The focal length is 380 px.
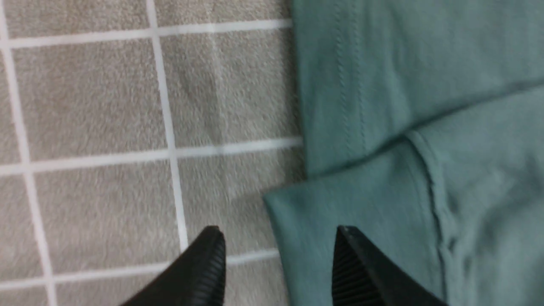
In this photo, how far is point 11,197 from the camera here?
0.131 meters

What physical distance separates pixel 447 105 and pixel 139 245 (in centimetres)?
12.2

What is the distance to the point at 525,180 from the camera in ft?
0.485

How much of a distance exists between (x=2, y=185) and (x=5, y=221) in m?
0.013

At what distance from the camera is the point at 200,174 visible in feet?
0.445

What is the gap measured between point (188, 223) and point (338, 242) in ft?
0.184

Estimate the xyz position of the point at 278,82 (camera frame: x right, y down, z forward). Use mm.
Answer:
(2, -27, 134)

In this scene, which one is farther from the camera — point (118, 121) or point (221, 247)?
point (118, 121)

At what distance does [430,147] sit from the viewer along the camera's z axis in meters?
0.143

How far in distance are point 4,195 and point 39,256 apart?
0.024 m

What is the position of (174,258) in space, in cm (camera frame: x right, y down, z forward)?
(-3.6, 3.6, 13.9)

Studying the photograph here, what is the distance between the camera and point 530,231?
0.495ft

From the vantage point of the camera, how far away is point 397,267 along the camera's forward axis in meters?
0.090

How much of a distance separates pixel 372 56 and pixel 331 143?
0.034 meters

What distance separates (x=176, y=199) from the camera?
0.136 meters

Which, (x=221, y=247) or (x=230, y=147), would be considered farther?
(x=230, y=147)

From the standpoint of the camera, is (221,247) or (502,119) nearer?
(221,247)

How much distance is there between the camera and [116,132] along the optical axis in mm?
131

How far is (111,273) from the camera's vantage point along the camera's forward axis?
13.7 cm

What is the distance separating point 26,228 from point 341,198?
110 mm

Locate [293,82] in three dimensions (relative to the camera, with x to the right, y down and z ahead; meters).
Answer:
(0.007, -0.027, 0.135)
